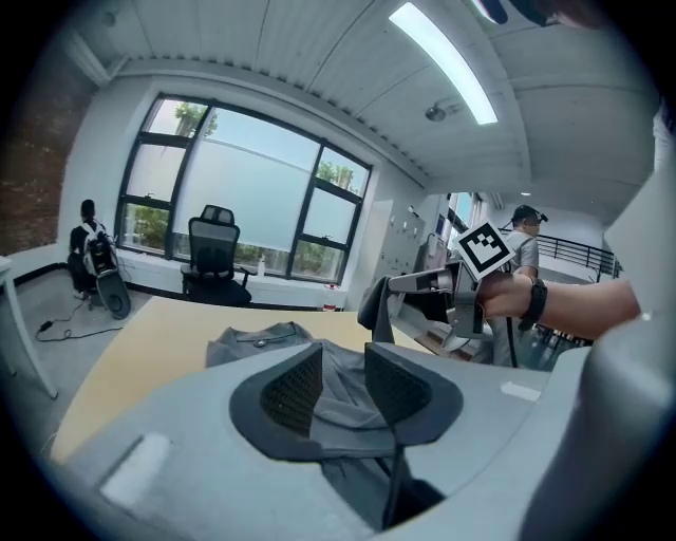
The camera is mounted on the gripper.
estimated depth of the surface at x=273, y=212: 201.1 centimeters
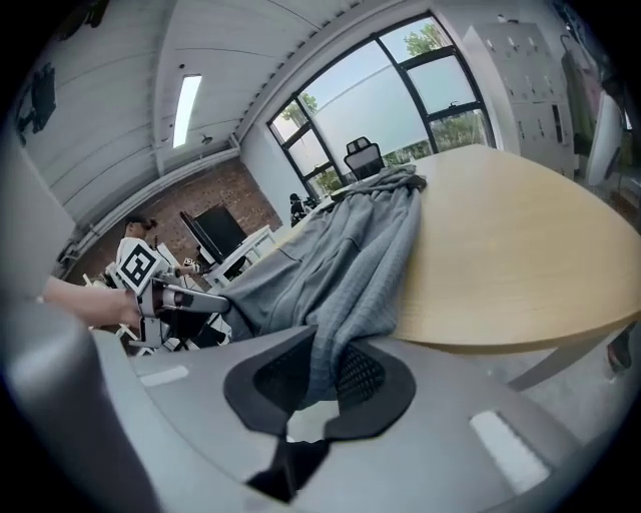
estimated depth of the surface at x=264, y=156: 283.2 centimeters
